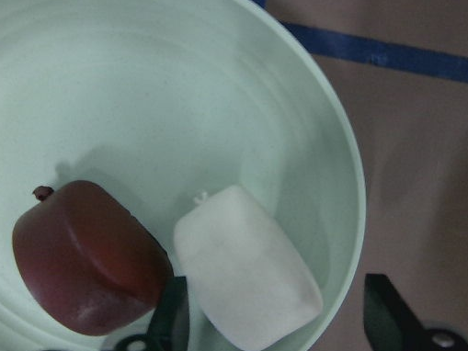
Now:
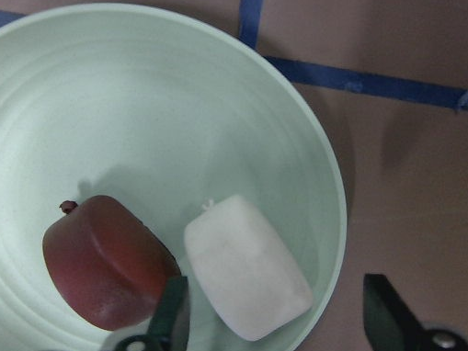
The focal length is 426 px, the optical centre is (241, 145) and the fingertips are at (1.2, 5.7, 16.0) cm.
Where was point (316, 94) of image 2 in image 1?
[335, 66]
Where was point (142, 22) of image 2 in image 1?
out of view
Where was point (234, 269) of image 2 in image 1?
[230, 273]
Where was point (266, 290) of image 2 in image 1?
[267, 297]
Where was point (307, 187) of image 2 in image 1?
[319, 176]
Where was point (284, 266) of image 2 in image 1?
[290, 267]
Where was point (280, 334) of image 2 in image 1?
[284, 343]
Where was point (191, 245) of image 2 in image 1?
[181, 245]
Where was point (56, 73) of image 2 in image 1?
[28, 36]
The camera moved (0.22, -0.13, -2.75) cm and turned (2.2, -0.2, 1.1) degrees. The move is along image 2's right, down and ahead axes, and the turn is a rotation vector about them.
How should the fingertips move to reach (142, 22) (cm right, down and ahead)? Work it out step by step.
Match in image 1: out of view, so can't triangulate
Estimated depth: about 16.7 cm
Right of the camera = (x - centre x) * depth / focal length = (142 - 241) * 16.7 / 426 = -3.9 cm
Down from the camera = (y - centre y) * depth / focal length = (22 - 145) * 16.7 / 426 = -4.8 cm
Offset = (right, down, depth) - fingertips = (-3.9, -4.8, 16.7) - (1.2, 5.7, 16.0) = (-5.1, -10.5, 0.7) cm
Between the fingers? no
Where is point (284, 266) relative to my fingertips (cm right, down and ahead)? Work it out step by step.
Match in image 1: (290, 267)
Lens distortion: small
Without the rotation = (290, 267) rotated by (-2.2, 0.2, -1.1) degrees = (295, 284)
Parallax in y = 284 - 266 = 18 px
Pixels from centre = 284 - 145 = 139 px
Depth = (focal length * move down - pixels from centre * move ahead) / parallax = (426 * (-0.13) - 139 * (-2.75)) / 18 = (-55.38 - (-382.25)) / 18 = 326.87 / 18 = 18.2 cm
Right of the camera = (x - centre x) * depth / focal length = (284 - 241) * 18.2 / 426 = 1.8 cm
Down from the camera = (y - centre y) * depth / focal length = (266 - 145) * 18.2 / 426 = 5.2 cm
Offset = (right, down, depth) - fingertips = (1.8, 5.2, 18.2) - (1.2, 5.7, 16.0) = (0.6, -0.5, 2.2) cm
Between the fingers? no
